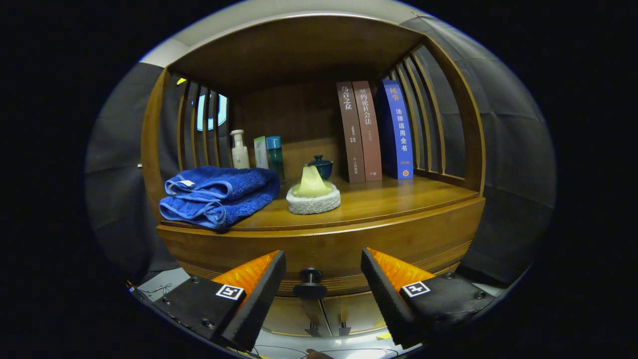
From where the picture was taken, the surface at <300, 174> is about 51 cm away.
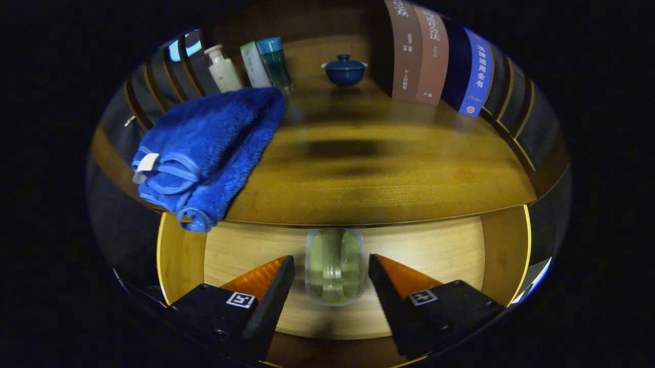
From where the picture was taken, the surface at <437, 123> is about 16 cm away.
